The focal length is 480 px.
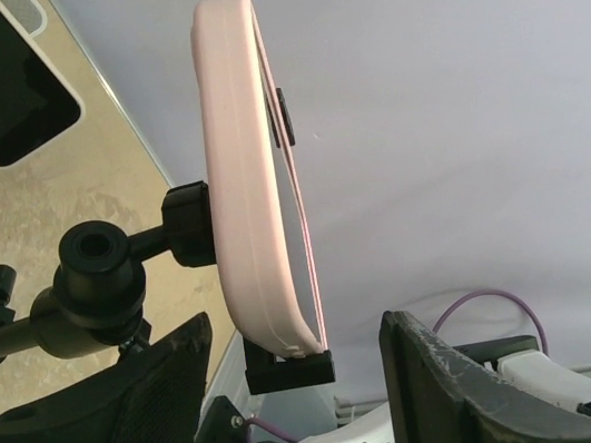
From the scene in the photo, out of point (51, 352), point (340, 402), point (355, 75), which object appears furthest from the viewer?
point (340, 402)

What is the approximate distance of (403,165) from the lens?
1.799 ft

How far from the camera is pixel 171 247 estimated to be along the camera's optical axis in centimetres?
14.8

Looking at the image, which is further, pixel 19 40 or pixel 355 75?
pixel 355 75

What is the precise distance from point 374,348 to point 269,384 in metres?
0.61

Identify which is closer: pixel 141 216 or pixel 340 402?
pixel 141 216

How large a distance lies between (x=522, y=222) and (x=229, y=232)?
547 millimetres

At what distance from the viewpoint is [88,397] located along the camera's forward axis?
0.276 feet

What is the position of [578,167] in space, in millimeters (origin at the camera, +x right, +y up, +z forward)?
(310, 59, 502)

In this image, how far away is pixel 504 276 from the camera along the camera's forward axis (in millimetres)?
596

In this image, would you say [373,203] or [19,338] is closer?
[19,338]

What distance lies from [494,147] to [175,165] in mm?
383

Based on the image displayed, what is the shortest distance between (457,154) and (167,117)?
1.122 ft

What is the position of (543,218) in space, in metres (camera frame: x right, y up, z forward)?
(0.293, 0.003, 0.543)

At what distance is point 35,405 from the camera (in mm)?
83

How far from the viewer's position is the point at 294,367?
0.13m

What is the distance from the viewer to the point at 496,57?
46.6 centimetres

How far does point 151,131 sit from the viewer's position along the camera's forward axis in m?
0.60

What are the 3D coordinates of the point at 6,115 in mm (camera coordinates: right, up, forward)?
(-180, 66, 313)

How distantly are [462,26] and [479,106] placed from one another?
0.272ft

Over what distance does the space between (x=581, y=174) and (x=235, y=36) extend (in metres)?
0.53

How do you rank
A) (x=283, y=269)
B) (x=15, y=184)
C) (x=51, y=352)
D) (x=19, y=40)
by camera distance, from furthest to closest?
(x=15, y=184) → (x=19, y=40) → (x=51, y=352) → (x=283, y=269)

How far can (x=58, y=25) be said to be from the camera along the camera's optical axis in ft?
1.61
